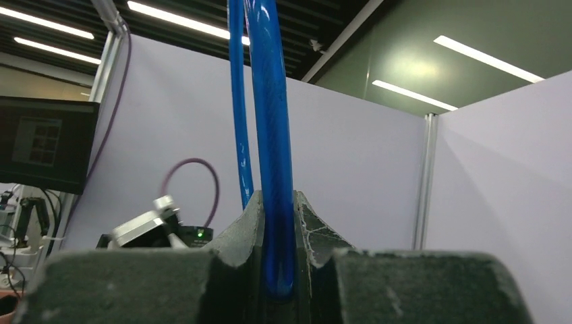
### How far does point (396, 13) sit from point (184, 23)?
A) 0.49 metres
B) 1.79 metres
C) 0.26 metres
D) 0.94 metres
B) 1.79 metres

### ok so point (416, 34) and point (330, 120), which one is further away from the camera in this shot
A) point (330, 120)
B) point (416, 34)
B) point (416, 34)

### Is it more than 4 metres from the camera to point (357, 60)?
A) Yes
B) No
B) No

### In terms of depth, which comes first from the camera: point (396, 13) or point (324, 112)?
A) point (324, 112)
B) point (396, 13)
A) point (324, 112)

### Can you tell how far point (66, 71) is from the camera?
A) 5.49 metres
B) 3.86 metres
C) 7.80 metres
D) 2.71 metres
B) 3.86 metres

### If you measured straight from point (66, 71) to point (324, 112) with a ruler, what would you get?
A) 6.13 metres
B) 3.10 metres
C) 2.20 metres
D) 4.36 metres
D) 4.36 metres

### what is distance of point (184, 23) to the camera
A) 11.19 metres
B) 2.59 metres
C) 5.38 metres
B) 2.59 metres

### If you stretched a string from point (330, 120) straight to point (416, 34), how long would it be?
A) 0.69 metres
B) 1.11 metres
B) 1.11 metres

